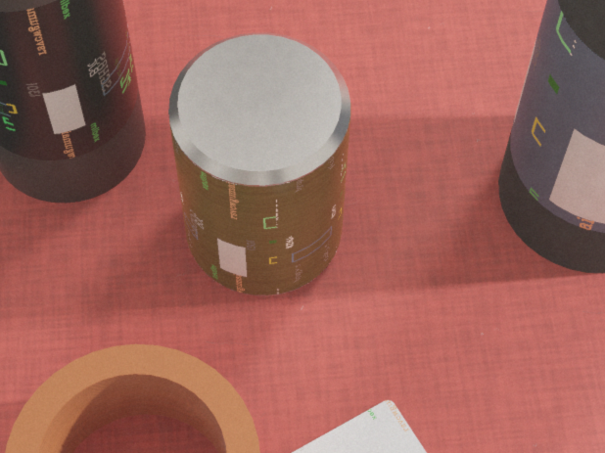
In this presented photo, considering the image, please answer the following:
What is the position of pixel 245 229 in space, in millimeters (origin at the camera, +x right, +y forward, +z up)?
(-24, 550, -1)

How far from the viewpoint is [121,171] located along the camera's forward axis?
2.077 feet

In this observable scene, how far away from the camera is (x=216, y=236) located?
566 millimetres

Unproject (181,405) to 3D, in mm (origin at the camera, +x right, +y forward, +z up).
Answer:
(-52, 563, -77)

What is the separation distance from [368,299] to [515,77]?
5.76 inches

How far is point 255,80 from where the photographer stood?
53.5cm

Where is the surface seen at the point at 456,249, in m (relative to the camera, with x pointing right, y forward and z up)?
(0.073, 0.624, -0.011)

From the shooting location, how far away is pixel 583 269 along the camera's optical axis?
616 mm

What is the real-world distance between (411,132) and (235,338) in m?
0.14

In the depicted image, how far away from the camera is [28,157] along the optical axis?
0.60 m

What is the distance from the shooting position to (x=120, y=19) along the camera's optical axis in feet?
1.83

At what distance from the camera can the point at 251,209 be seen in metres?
0.54

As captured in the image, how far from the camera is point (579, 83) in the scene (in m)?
0.51

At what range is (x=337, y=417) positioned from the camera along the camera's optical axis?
22.98 inches
